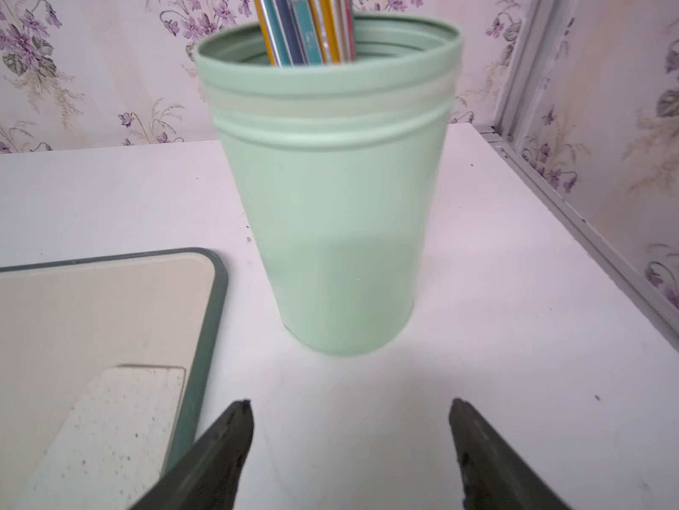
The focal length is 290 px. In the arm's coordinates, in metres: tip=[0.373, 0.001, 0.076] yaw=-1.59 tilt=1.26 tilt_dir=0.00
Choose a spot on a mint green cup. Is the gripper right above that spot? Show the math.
Mint green cup: at (332, 135)
Spot straight below the gripper: (347, 470)
Offset right in the image ~ -0.002 m
Offset up in the image ~ 0.058 m
Image right, in the arm's axes = (cos(yaw), sin(yaw)) = (cos(-1.59), sin(-1.59)) = (-0.019, -1.000)
Image up, in the arm's axes = (-sin(yaw), cos(yaw)) = (1.000, -0.019)
Move = offset right * image right + offset up * image up = -0.002 * (-0.019, -1.000) + 0.058 * (1.000, -0.019) = (0.058, 0.001) m
Target = tip + move = (0.373, 0.001) + (0.058, 0.001) = (0.431, 0.002) m
Distance to move = sqrt(0.058**2 + 0.001**2) = 0.058 m
Lined up (within 0.02 m)? 0.058 >= 0.02, so no
